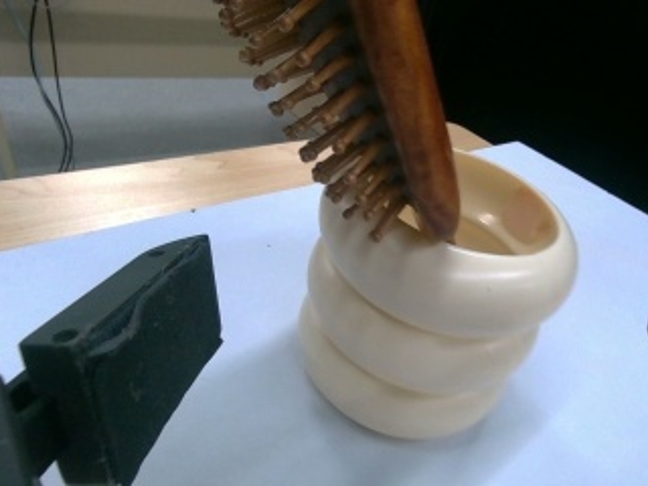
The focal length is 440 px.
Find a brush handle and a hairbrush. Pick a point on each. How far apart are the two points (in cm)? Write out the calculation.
Brush handle: pixel (387, 21), depth ~ 8.6 cm
Hairbrush: pixel (347, 43), depth ~ 8.5 cm
Difference in the image plane ~ 0.9 cm
Depth difference = 8.6 - 8.5 = 0.1 cm
Straight-line distance = sqrt(difference in the image plane**2 + depth difference**2) = sqrt(0.9**2 + 0.1**2) = 0.9 cm
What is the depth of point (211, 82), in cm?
143.0
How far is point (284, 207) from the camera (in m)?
0.31
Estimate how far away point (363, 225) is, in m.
0.14
